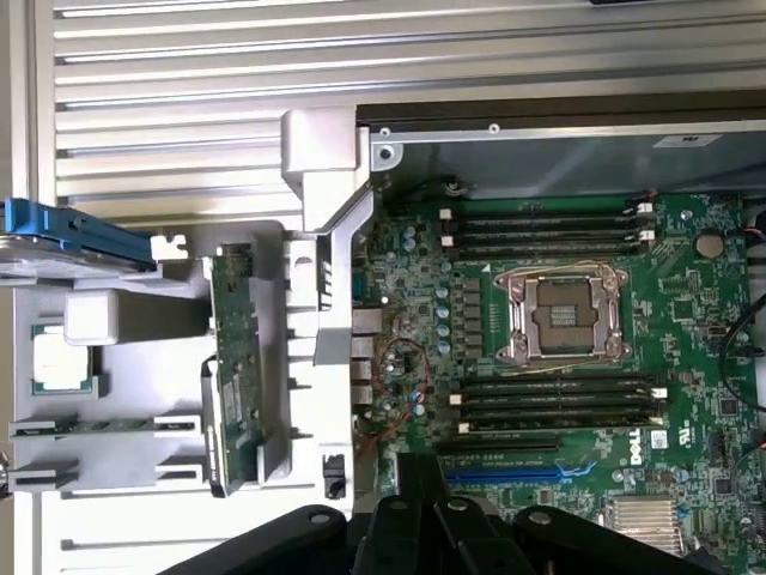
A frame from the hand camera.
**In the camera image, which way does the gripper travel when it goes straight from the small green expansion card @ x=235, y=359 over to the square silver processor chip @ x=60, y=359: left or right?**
left

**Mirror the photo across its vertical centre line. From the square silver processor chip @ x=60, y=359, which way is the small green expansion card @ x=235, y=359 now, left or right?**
left

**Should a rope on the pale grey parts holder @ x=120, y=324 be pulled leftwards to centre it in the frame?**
no

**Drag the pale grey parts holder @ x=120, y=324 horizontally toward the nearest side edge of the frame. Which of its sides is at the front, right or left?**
left

